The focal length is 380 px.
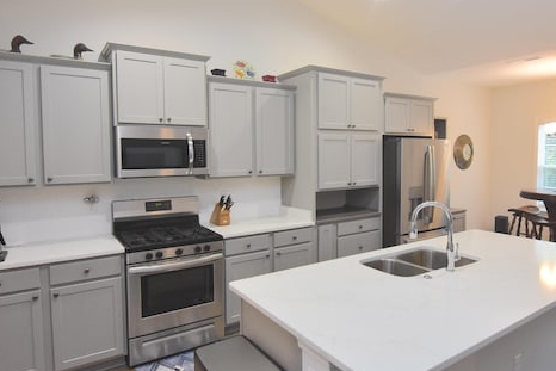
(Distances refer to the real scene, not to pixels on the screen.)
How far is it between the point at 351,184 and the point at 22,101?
9.51 ft

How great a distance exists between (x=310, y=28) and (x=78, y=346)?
3768mm

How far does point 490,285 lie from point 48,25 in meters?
3.49

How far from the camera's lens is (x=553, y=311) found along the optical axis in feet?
7.68

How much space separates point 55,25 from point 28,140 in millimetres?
978

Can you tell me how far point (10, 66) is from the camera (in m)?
2.56

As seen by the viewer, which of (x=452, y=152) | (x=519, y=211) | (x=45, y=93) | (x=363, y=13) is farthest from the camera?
(x=452, y=152)

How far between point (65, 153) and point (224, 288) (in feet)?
5.24

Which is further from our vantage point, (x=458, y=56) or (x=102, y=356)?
(x=458, y=56)

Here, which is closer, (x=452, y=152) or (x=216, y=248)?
(x=216, y=248)

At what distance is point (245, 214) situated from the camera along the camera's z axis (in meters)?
3.92

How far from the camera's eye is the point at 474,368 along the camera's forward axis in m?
1.90

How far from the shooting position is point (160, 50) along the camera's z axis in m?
2.96

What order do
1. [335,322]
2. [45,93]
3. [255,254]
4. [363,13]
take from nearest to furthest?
[335,322] → [45,93] → [255,254] → [363,13]

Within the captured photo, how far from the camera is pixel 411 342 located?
4.45 ft

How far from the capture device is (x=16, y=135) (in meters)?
2.61

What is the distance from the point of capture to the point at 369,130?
4042 mm

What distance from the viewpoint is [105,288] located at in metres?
2.69

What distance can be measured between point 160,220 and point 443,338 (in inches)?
101

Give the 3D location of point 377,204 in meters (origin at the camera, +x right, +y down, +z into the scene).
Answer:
(1.11, 0.21, 4.20)

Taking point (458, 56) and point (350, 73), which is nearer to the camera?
point (350, 73)

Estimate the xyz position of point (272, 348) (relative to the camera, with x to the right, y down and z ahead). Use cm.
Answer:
(-2, 77, 181)

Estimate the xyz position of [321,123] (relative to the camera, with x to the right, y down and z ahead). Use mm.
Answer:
(427, -607, 3646)
